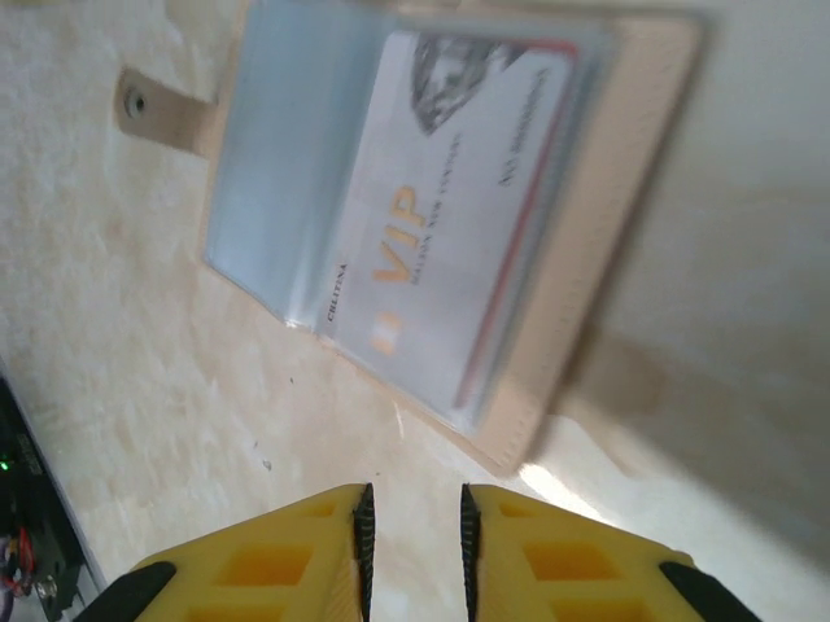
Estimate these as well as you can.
Query: A stop to keep the snap from being dragged toward the gripper should go on which side of the snap, left or right, in the camera's view?
Result: right
Query: Which half of the frame is the better place to drop a tool that must not touch the snap, left or right?
Result: right
